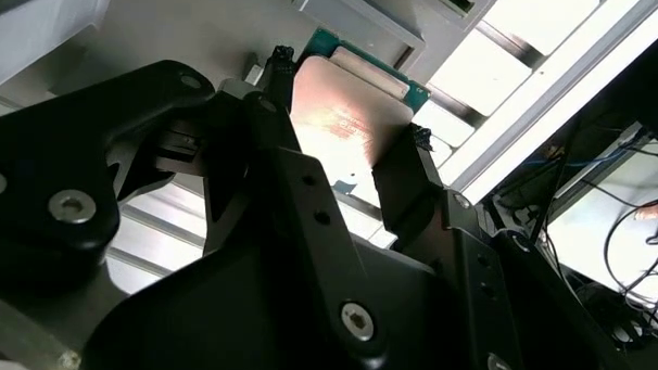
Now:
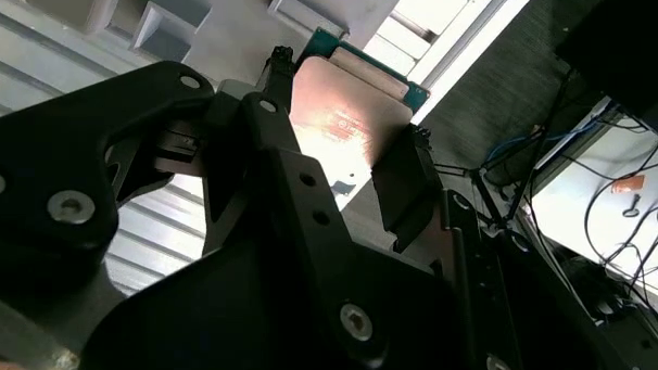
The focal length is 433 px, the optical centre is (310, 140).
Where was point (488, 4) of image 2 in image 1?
[560, 77]
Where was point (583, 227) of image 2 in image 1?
[602, 254]
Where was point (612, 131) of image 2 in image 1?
[638, 157]
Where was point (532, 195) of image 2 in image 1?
[548, 222]
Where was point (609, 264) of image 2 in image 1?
[630, 292]
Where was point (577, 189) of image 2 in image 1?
[597, 216]
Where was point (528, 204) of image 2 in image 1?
[543, 231]
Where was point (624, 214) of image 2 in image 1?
[648, 241]
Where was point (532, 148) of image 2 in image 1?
[551, 172]
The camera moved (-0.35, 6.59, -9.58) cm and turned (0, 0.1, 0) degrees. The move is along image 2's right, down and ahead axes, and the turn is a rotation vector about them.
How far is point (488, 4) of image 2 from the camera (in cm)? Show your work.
In image 1: (560, 77)
Lens distortion: small
With the camera's turn undone = (560, 77) rotated by (0, -0.1, 0) degrees = (559, 77)
Parallax in y = 77 - 4 = 73 px
Pixels from centre = 77 - 140 = -63 px
Depth = (focal length * move down - pixels from centre * move ahead) / parallax = (433 * 6.59 - (-63) * (-9.58)) / 73 = (2853.47 - 603.54) / 73 = 2249.93 / 73 = 30.8 cm
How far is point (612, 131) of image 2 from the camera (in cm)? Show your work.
In image 1: (638, 157)
Lens distortion: small
With the camera's turn undone = (638, 157) rotated by (0, -0.1, 0) degrees = (637, 157)
Parallax in y = 157 - 131 = 26 px
Pixels from centre = 157 - 140 = 17 px
Depth = (focal length * move down - pixels from centre * move ahead) / parallax = (433 * 6.59 - 17 * (-9.58)) / 26 = (2853.47 - (-162.86)) / 26 = 3016.33 / 26 = 116.0 cm
